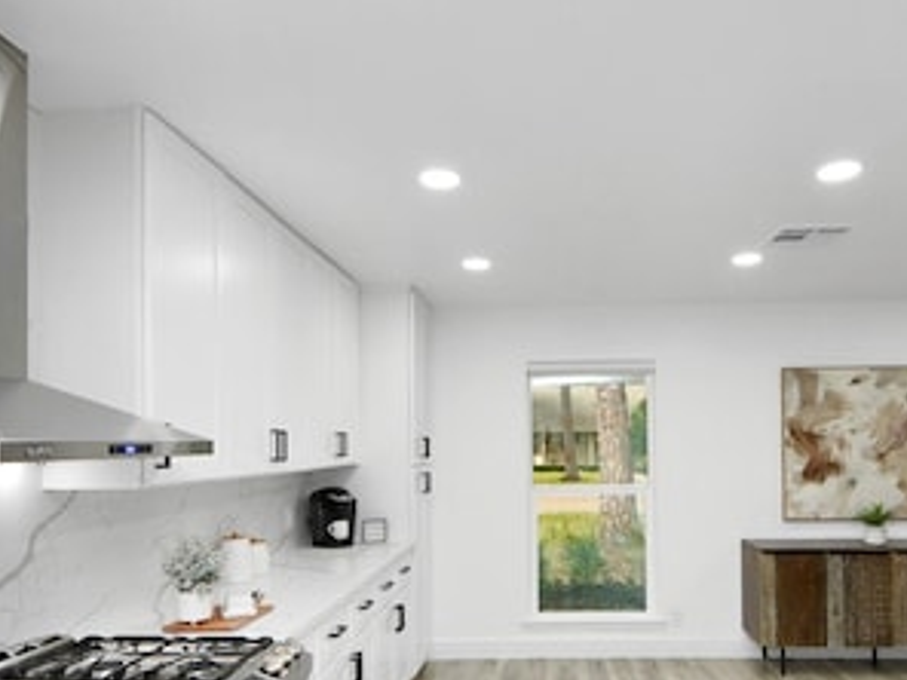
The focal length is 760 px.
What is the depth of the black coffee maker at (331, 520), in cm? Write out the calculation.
Endpoints: (331, 485), (331, 548)
Actual span ≈ 35.8 cm
Apparent span = 548 - 485 = 63 px
Depth = focal length · actual span / apparent span = 760 · 35.8 / 63 = 431.9 cm
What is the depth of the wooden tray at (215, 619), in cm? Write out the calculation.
Endpoints: (163, 628), (270, 613)
Actual span ≈ 34.3 cm
Apparent span = √((270 - 163)² + (628 - 613)²) = 108 px
Depth = focal length · actual span / apparent span = 760 · 34.3 / 108 = 241.4 cm
